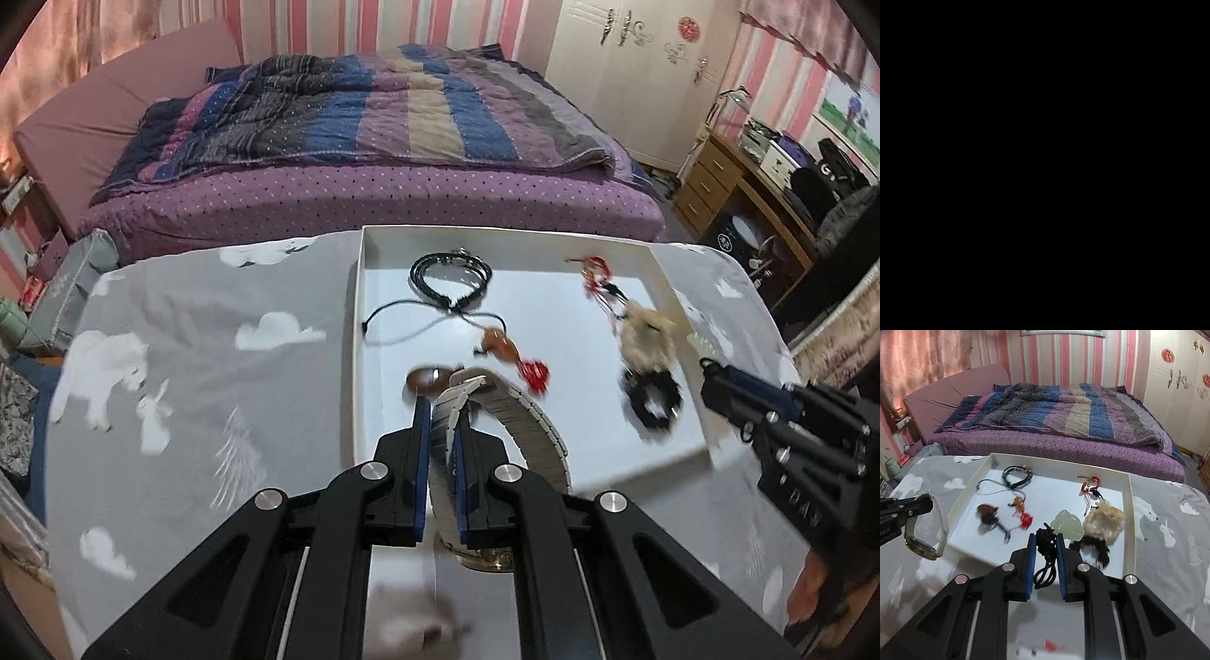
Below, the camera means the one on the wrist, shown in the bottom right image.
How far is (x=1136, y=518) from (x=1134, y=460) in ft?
2.361

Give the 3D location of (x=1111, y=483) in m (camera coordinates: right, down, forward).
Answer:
(0.145, -0.025, 0.319)

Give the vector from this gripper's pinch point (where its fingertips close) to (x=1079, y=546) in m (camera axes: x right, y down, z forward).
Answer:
(0.053, 0.042, 0.104)

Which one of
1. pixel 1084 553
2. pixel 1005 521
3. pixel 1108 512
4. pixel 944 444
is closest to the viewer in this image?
pixel 1084 553

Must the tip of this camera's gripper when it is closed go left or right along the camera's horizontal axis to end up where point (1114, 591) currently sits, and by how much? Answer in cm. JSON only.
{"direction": "right", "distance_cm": 3.2}

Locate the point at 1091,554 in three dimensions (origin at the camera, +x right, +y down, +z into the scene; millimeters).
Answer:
(76, 97, 234)

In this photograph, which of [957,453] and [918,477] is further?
[957,453]

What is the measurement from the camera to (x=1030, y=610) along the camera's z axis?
0.595 feet

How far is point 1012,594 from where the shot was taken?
0.197 feet

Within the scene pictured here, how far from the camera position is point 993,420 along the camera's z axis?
110.0cm

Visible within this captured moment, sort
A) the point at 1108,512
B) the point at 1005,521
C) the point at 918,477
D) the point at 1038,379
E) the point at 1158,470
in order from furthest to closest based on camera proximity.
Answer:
the point at 1038,379, the point at 1158,470, the point at 918,477, the point at 1005,521, the point at 1108,512

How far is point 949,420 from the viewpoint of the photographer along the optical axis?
1218 mm

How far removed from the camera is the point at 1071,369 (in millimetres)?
1913

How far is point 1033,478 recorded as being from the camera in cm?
34.6

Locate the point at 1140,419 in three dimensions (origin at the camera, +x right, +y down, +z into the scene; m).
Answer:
(0.840, -0.671, 1.074)

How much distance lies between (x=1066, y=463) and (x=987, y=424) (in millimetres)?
1033

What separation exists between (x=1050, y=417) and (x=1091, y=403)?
54.8 centimetres

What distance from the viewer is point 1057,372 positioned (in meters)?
2.012

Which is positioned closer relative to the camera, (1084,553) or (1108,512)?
(1084,553)

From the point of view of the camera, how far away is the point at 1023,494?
0.319 metres

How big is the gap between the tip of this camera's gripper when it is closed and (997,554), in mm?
148

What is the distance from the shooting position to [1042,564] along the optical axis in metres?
0.228

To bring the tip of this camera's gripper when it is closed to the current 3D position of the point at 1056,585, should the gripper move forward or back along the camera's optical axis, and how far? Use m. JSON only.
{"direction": "forward", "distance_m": 0.077}

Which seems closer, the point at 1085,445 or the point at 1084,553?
the point at 1084,553

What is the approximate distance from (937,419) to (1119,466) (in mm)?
1683

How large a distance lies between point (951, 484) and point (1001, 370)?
8.944 feet

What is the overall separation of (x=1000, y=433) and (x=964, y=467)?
75.7 cm
